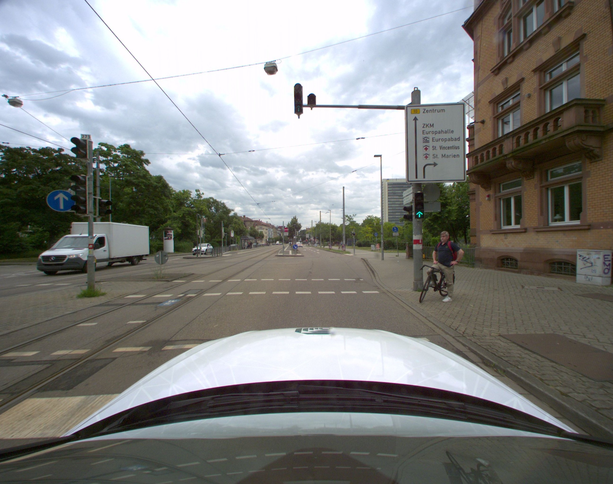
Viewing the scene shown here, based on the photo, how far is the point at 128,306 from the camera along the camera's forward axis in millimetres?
5674

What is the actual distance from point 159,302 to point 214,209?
6006 centimetres

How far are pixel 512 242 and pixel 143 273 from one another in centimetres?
1778

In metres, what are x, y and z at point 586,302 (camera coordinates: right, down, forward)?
(6.22, 1.39, 5.17)

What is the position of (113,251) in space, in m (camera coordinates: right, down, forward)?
(-12.76, 0.70, 14.84)

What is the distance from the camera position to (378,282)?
9.01 meters

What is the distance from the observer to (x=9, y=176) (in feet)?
71.2

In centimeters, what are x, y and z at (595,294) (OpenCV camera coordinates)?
(712, 134, 574)

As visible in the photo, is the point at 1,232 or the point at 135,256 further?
the point at 1,232

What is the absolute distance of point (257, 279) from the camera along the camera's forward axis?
9.54 meters

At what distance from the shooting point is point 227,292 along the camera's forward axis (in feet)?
23.4

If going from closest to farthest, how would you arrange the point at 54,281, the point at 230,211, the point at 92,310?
the point at 92,310
the point at 54,281
the point at 230,211

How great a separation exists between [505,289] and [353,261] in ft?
45.8

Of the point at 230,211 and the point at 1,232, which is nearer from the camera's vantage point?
the point at 1,232

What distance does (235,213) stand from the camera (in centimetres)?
6648

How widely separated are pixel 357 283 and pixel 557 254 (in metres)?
7.10

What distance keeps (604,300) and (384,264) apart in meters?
9.97

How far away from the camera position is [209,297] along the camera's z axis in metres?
6.56

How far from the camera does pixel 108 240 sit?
47.9 ft

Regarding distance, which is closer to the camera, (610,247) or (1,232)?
(610,247)

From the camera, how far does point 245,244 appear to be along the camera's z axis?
5241 centimetres

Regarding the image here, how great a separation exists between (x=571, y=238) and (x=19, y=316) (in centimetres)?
1542

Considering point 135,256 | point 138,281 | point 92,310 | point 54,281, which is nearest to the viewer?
point 92,310
